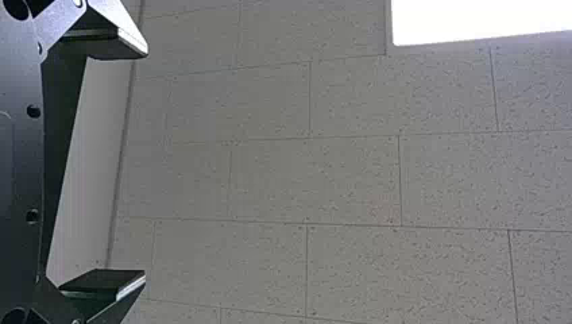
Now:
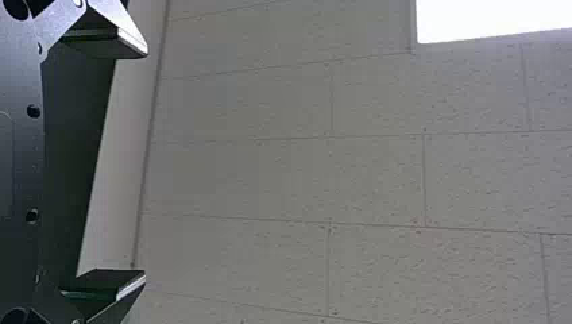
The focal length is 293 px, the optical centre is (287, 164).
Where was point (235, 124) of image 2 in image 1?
[212, 125]
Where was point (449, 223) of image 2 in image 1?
[424, 222]
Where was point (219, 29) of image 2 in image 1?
[196, 27]
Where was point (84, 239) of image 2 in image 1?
[52, 245]
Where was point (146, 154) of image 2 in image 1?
[120, 155]
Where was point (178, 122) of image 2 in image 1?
[154, 122]
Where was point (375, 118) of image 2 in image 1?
[352, 118]
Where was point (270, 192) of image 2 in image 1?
[248, 193]
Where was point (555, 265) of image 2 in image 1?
[521, 260]
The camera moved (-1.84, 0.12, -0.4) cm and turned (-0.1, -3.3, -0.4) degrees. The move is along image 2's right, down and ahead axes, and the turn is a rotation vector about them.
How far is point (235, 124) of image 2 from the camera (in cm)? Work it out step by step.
Match in image 1: (212, 125)
Lens distortion: small
With the camera's turn undone = (212, 125) rotated by (0.1, 3.3, 0.4) degrees = (230, 125)
Shift in x = 230 - 235 = -5 px, too small to triangulate
Depth by eye ≈ 115.4 cm
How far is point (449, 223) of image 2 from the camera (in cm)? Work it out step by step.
Match in image 1: (424, 222)
Lens distortion: small
With the camera's turn undone = (424, 222) rotated by (0.1, 3.3, 0.4) degrees = (445, 224)
Shift in x = 445 - 449 = -4 px, too small to triangulate
Depth by eye ≈ 87.9 cm
